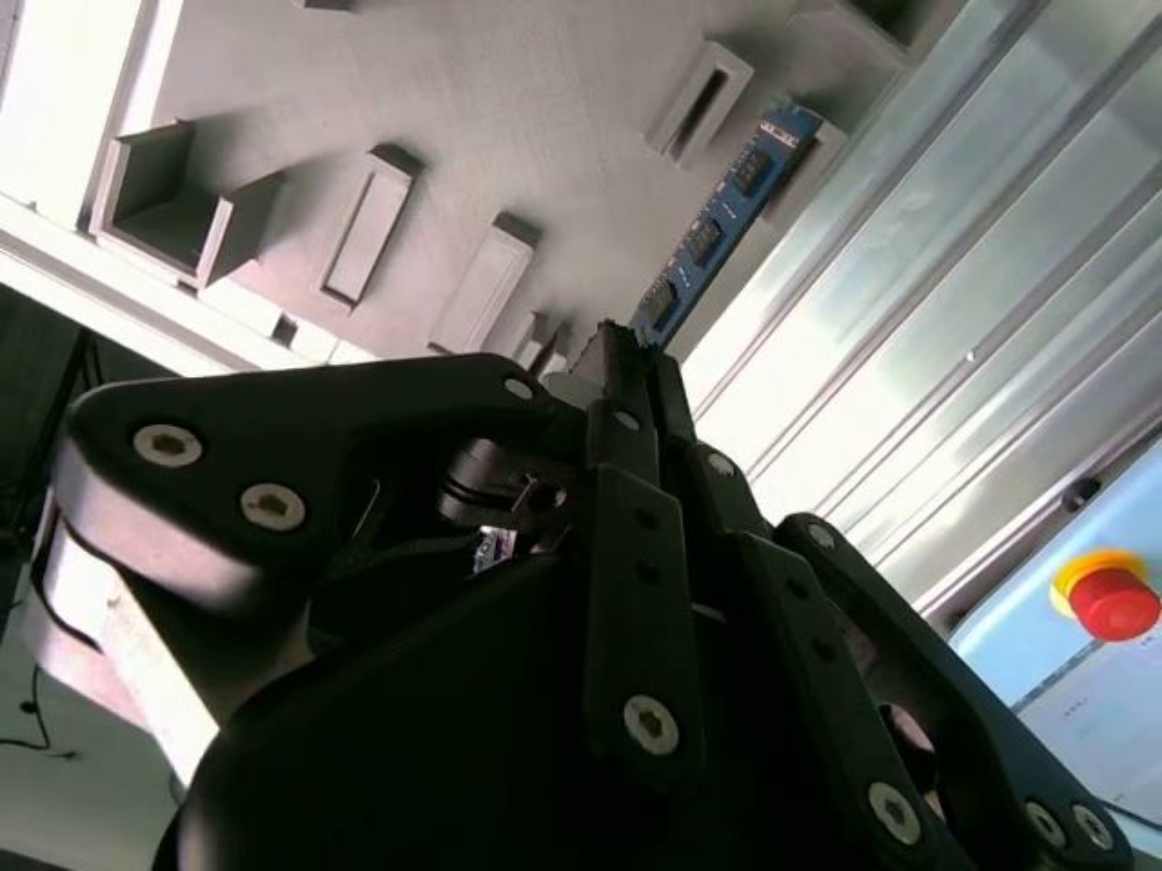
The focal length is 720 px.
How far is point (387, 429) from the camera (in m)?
0.094
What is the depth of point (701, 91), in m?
0.217
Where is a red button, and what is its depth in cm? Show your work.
Location: (1115, 606)
Endpoints: (1088, 630), (1139, 579)
Apparent size = √((1139 - 1088)² + (630 - 579)²) = 72 px
Actual size ≈ 2.8 cm
Depth = focal length · actual size / apparent size = 720 · 2.8 / 72 = 28.0 cm
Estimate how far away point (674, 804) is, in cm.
6.4
